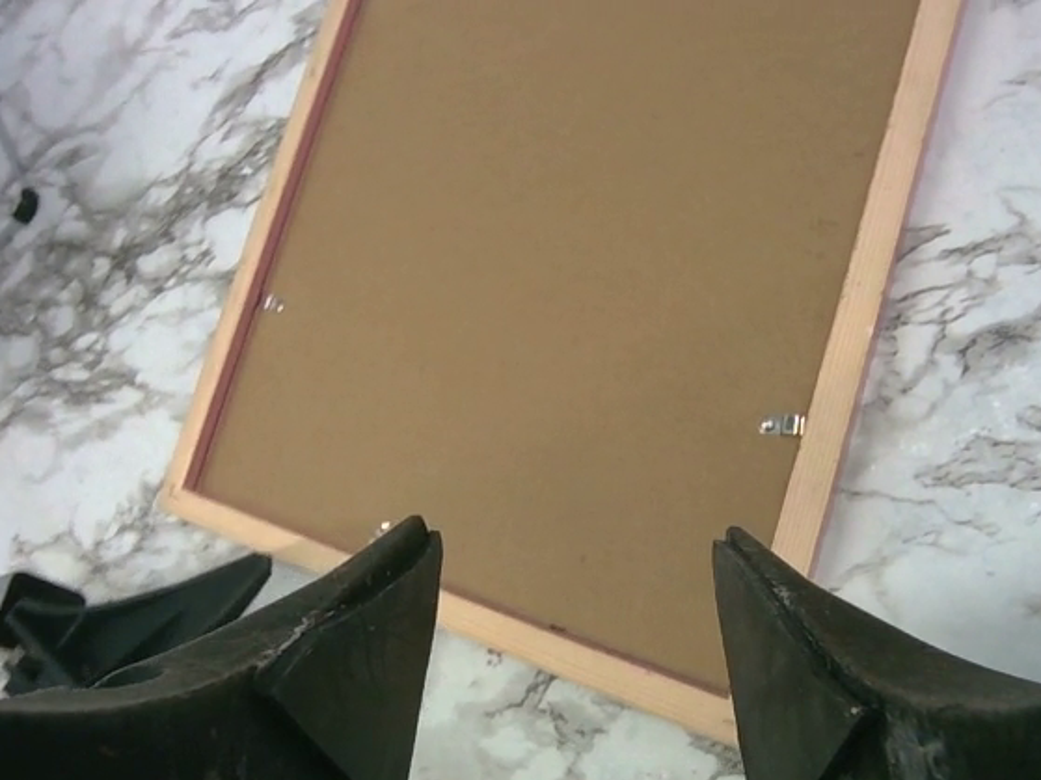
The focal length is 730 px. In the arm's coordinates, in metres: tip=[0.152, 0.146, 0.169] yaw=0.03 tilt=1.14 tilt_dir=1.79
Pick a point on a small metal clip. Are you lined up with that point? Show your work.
Small metal clip: at (784, 427)
Going straight down, the gripper lands at: (730, 583)
Gap right in the image ≈ 0.025 m
Gap up in the image ≈ 0.058 m
Image right, in the arm's axes = (cos(yaw), sin(yaw)) = (cos(0.03), sin(0.03)) = (1.000, 0.030)
Image up, in the arm's axes = (-sin(yaw), cos(yaw)) = (-0.030, 1.000)
Move = gap right × image right + gap up × image up = 0.025 × (1.000, 0.030) + 0.058 × (-0.030, 1.000) = (0.023, 0.059) m
Goal = tip + move = (0.152, 0.146) + (0.023, 0.059) = (0.175, 0.205) m
Length of the move = √(0.023² + 0.059²) = 0.063 m
Lined up (within 0.02 m)? 0.063 ≥ 0.02, so no
